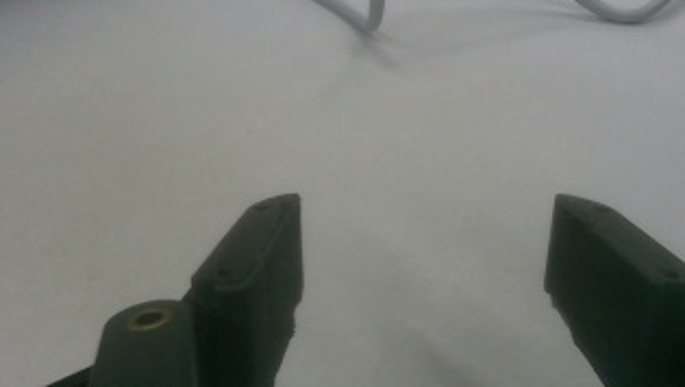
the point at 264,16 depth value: 28 centimetres
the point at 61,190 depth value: 21 centimetres
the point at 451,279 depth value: 16 centimetres
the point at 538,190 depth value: 18 centimetres
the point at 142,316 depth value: 7 centimetres
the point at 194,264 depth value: 18 centimetres
